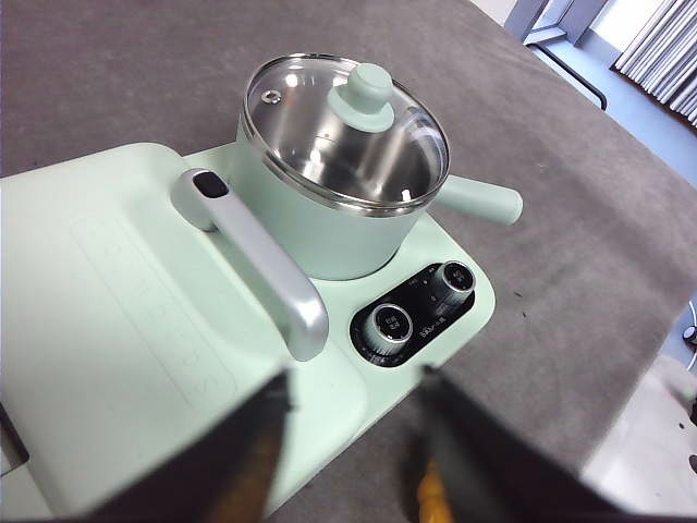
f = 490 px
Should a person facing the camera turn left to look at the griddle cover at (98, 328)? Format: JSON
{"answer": "no"}
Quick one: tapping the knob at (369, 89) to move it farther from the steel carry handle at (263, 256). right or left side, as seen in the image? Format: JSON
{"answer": "left"}
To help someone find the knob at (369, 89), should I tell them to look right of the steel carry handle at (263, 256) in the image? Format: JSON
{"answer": "yes"}
